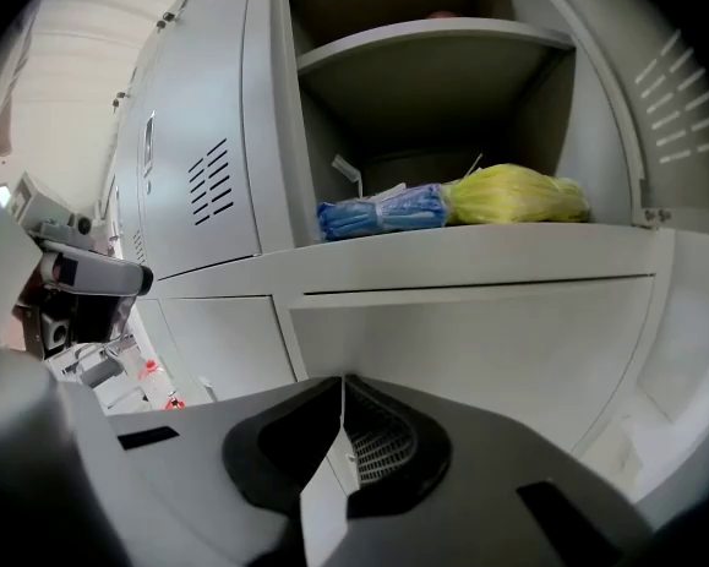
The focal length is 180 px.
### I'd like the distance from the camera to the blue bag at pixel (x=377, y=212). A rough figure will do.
12 centimetres

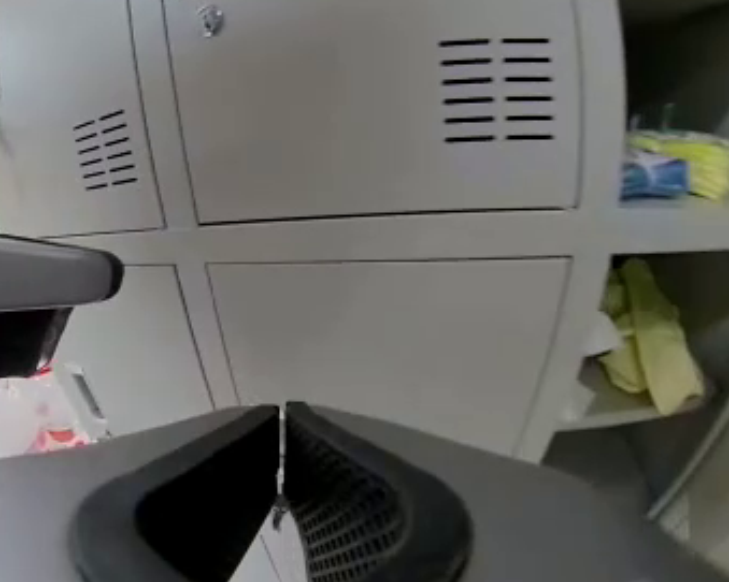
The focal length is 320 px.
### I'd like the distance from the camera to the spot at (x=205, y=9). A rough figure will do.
15 centimetres

